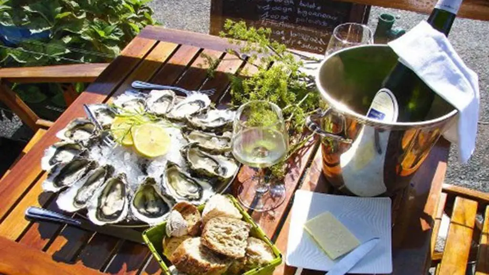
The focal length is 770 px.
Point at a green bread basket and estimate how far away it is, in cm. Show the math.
Pixel: (255, 232)
Opposite edges: (143, 237), (278, 248)
Span in the image = √((278 − 143)² + (248 − 237)²) = 135 px
True span ≈ 19.9 cm
Depth = focal length × true span ÷ span in the image = 770 × 19.9 ÷ 135 = 113.5 cm
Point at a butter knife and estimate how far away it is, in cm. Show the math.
Pixel: (84, 224)
Opposite edges: (25, 210), (143, 240)
Span in the image = √((143 − 25)² + (240 − 210)²) = 122 px
True span ≈ 19.8 cm
Depth = focal length × true span ÷ span in the image = 770 × 19.8 ÷ 122 = 125.0 cm
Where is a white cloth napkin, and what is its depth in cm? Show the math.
Pixel: (444, 79)
Opposite edges: (414, 26), (474, 147)
Span in the image = √((474 − 414)² + (147 − 26)²) = 135 px
True span ≈ 20.4 cm
Depth = focal length × true span ÷ span in the image = 770 × 20.4 ÷ 135 = 116.4 cm
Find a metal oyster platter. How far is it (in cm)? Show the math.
Pixel: (135, 174)
Opposite edges: (42, 184), (230, 140)
Span in the image = √((230 − 42)² + (184 − 140)²) = 193 px
True span ≈ 32.7 cm
Depth = focal length × true span ÷ span in the image = 770 × 32.7 ÷ 193 = 130.5 cm
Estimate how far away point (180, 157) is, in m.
1.319
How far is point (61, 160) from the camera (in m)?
1.320
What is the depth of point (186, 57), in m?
1.642
